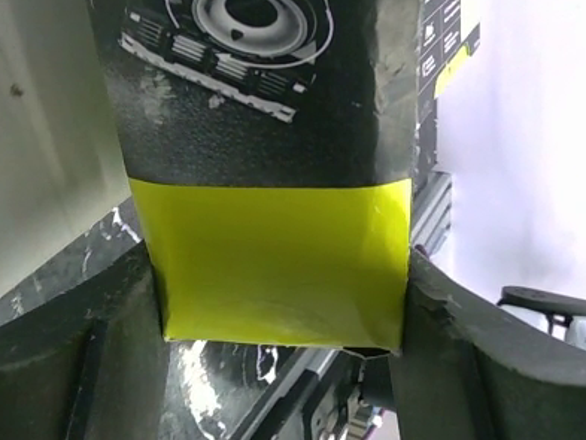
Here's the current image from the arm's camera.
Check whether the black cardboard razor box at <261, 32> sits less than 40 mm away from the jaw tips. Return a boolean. false
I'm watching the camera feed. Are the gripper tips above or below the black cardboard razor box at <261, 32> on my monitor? below
